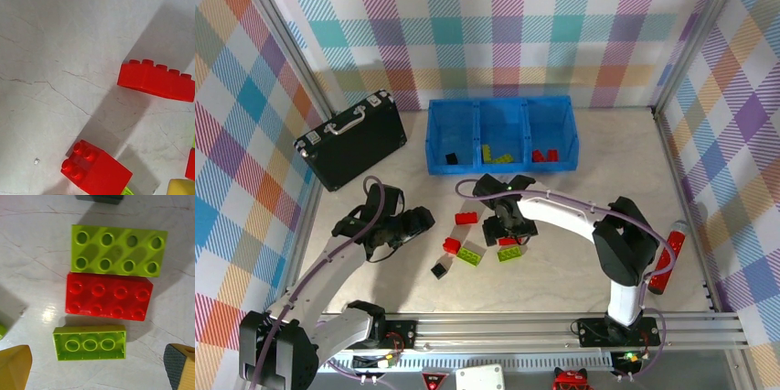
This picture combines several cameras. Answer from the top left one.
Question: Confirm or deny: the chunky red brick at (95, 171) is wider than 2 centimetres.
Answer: yes

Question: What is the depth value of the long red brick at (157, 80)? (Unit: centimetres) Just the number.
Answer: 20.3

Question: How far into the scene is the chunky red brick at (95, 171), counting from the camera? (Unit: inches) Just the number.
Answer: 7.3

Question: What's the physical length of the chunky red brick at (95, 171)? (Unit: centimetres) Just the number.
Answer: 5.0

